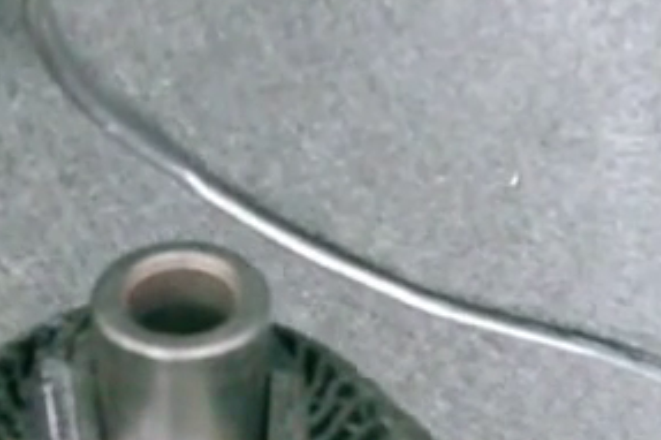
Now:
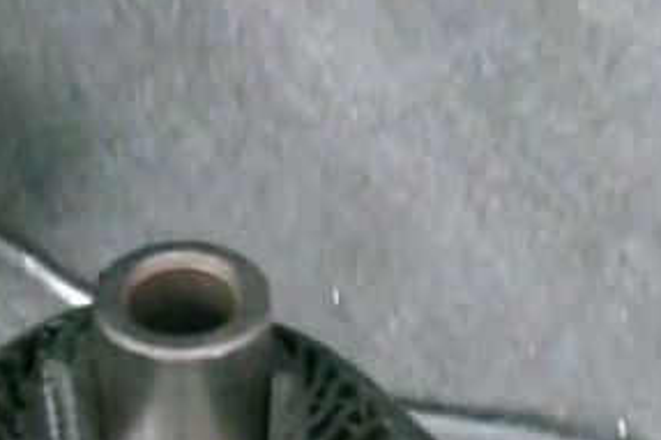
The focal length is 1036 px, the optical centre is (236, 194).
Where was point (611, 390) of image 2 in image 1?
out of view
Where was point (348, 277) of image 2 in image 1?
[530, 162]
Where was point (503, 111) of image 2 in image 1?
out of view
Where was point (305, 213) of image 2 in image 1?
[507, 94]
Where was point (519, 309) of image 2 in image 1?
out of view
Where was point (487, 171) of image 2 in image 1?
out of view
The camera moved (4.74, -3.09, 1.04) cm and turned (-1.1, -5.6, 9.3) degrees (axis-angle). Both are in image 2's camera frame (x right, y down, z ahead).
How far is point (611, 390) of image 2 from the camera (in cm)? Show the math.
Match in image 1: out of view, so can't triangulate
Depth by eye ≈ 17.6 cm
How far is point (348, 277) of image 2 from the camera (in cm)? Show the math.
Match in image 1: (530, 162)
Lens distortion: small
With the camera's turn undone = (530, 162) rotated by (1.1, 5.6, -9.3) degrees = (632, 84)
Disparity in x = 632 − 348 = 284 px
Pixels from centre = 632 − 236 = 396 px
Depth = (focal length × move right − pixels from centre × move ahead) / disparity = (1036 × 4.74 − 396 × 1.04) / 284 = (4910.64 − 411.84) / 284 = 4498.8 / 284 = 15.8 cm
